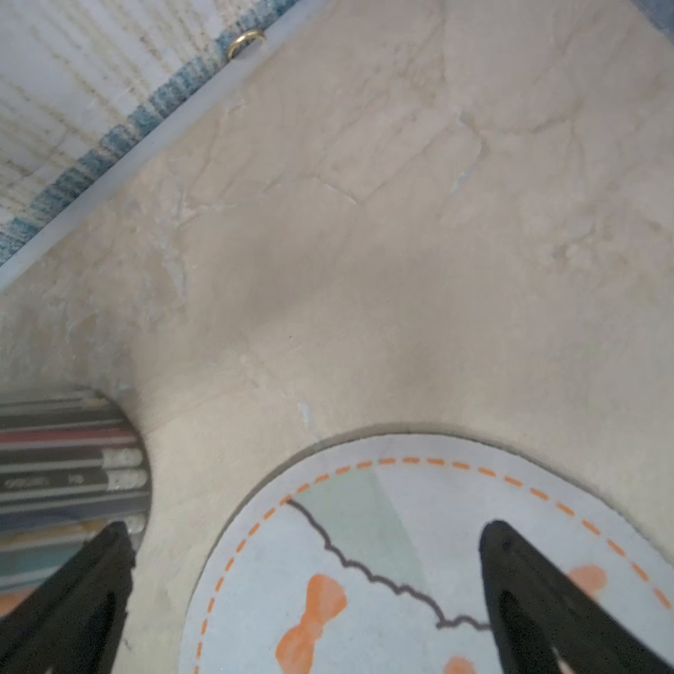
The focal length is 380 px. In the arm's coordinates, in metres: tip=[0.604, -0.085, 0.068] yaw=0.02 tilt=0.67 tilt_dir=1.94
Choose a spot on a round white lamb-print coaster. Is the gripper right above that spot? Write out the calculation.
Round white lamb-print coaster: pixel (341, 581)
Where the gripper would land: (341, 502)
Offset right in the image ≈ -0.002 m
Offset up in the image ≈ -0.026 m
Image right, in the arm's axes = (cos(yaw), sin(yaw)) = (cos(0.02), sin(0.02)) = (1.000, 0.020)
Image up, in the arm's axes = (-sin(yaw), cos(yaw)) = (-0.020, 1.000)
Move = offset right · image right + offset up · image up = -0.002 · (1.000, 0.020) + (-0.026) · (-0.020, 1.000) = (-0.001, -0.026) m
Target = tip + move = (0.604, -0.085) + (-0.001, -0.026) = (0.603, -0.111) m
Distance to move = √((-0.001)² + (-0.026)²) = 0.026 m
Lined up (within 0.02 m)? 0.026 ≥ 0.02, so no
